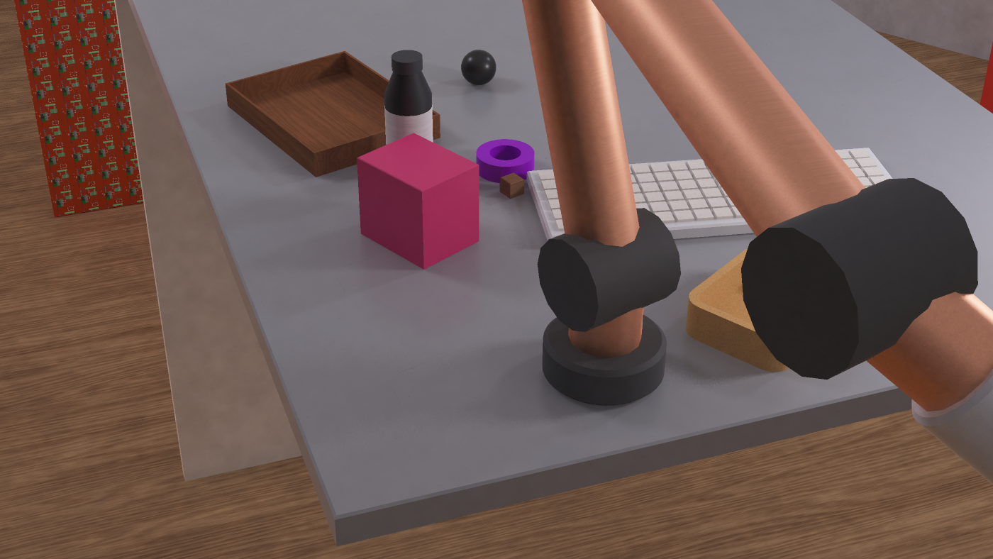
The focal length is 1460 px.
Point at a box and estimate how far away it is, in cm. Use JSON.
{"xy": [418, 200], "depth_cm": 128.7}
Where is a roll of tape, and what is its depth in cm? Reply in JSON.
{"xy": [504, 159], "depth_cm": 149.6}
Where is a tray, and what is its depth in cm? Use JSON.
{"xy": [318, 110], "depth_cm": 158.7}
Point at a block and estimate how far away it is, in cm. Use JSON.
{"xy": [511, 185], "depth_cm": 142.5}
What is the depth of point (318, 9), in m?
1.830
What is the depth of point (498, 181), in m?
1.459
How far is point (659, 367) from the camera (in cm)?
116.3
